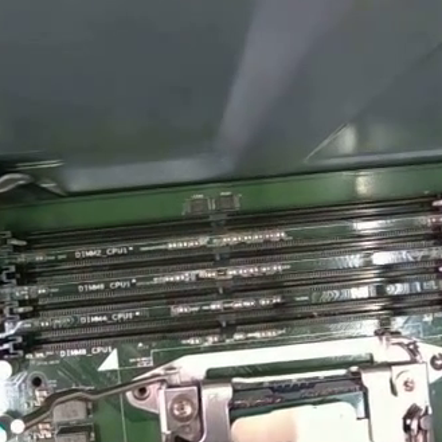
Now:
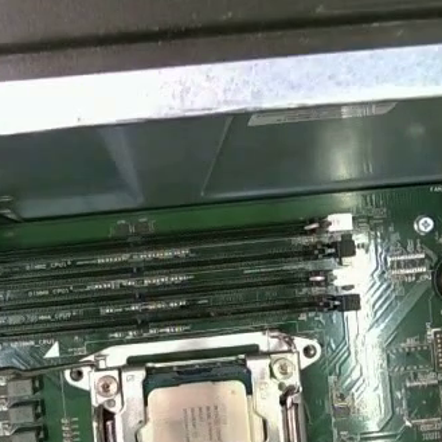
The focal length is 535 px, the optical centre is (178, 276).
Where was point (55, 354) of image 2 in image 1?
[113, 365]
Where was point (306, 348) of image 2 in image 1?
[434, 358]
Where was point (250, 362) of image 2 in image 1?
[366, 375]
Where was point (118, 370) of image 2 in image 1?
[197, 386]
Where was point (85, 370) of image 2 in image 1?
[152, 386]
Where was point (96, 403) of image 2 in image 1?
[167, 430]
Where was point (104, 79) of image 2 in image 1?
out of view
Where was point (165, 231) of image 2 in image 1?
[255, 208]
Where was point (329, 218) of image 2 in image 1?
out of view
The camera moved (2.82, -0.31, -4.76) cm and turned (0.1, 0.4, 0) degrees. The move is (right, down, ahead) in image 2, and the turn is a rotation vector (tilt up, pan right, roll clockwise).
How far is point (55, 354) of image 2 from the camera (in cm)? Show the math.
Same point in image 1: (113, 365)
Lens distortion: small
With the camera's turn undone = (113, 365) rotated by (-0.1, -0.4, 0) degrees = (109, 366)
Shift in x = 109 - 55 = 54 px
Pixels from centre = 109 - 178 = -69 px
Depth = (focal length * move right - pixels from centre * move ahead) / shift = (535 * 2.82 - (-69) * (-4.76)) / 54 = (1508.7 - 328.44) / 54 = 1180.26 / 54 = 21.9 cm
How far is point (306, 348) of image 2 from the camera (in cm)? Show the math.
Same point in image 1: (434, 358)
Lens distortion: small
With the camera's turn undone = (434, 358) rotated by (-0.1, -0.4, 0) degrees = (429, 359)
Shift in x = 429 - 306 = 123 px
Pixels from centre = 429 - 178 = 251 px
Depth = (focal length * move right - pixels from centre * move ahead) / shift = (535 * 2.82 - 251 * (-4.76)) / 123 = (1508.7 - (-1194.76)) / 123 = 2703.46 / 123 = 22.0 cm
